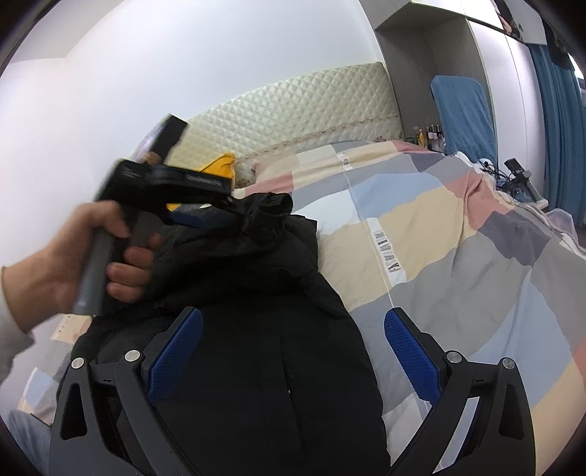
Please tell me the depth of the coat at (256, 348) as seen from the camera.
24.2 cm
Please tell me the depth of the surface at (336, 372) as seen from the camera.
19.5 cm
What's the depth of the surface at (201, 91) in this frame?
104.6 cm
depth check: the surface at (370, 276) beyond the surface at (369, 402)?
yes
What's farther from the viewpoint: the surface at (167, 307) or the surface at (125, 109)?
the surface at (125, 109)
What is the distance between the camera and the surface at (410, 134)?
109.0 cm
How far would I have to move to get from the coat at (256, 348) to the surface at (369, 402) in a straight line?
14.2 cm
